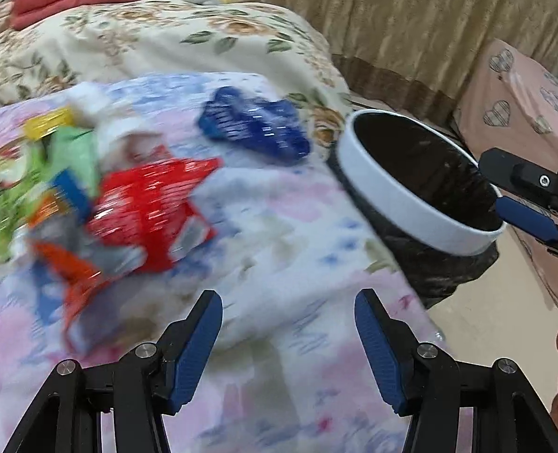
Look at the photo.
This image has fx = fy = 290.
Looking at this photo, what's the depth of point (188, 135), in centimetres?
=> About 26.4 cm from the camera.
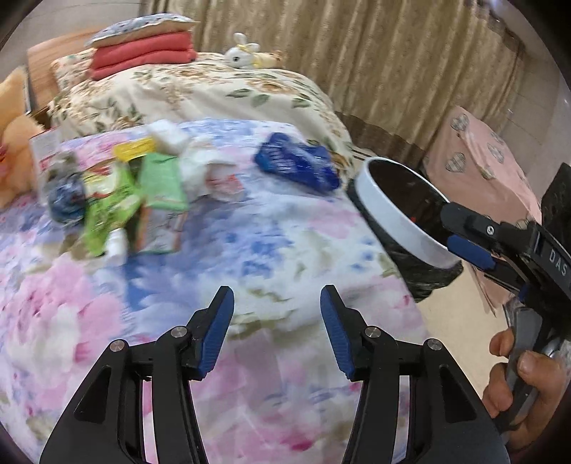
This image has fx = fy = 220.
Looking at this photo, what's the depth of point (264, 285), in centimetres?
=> About 16.6 cm from the camera.
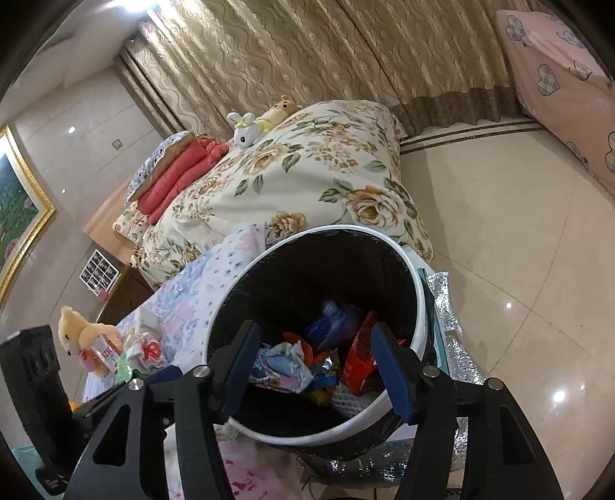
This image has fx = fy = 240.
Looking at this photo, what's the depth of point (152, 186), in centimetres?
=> About 106.6 cm from the camera.
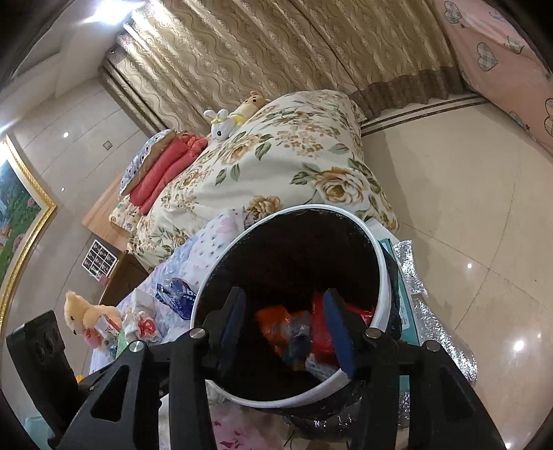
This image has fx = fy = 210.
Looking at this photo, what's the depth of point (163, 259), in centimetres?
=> About 116.4 cm from the camera.
